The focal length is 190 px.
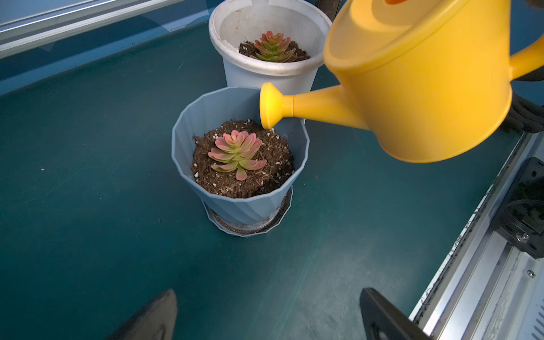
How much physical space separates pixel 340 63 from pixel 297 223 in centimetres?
21.1

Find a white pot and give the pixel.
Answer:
[227,35]

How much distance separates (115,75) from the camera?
0.385 m

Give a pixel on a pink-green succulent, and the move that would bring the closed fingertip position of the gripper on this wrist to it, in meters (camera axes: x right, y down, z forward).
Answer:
[236, 152], offset (-0.036, -0.081, 0.116)

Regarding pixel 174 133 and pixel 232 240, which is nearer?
pixel 174 133

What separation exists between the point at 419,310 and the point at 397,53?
0.303 m

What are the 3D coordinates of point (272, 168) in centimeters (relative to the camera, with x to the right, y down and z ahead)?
(0.4, -1.4, 21.9)

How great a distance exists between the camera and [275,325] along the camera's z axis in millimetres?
233

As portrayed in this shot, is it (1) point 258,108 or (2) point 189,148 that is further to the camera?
(1) point 258,108

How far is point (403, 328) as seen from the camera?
63mm

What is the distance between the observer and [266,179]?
213 mm

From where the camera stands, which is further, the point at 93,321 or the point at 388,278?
the point at 388,278

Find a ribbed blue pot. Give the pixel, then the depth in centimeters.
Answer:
(244,208), 18.0 centimeters

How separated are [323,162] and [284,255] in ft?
0.535

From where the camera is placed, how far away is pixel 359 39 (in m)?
0.112

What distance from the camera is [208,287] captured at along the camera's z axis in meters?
0.244

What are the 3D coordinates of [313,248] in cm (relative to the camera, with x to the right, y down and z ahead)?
(6.5, 8.9, 27.4)

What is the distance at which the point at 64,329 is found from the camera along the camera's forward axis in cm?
21.6

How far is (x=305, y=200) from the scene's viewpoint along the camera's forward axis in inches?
11.94

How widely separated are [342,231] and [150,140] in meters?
0.346
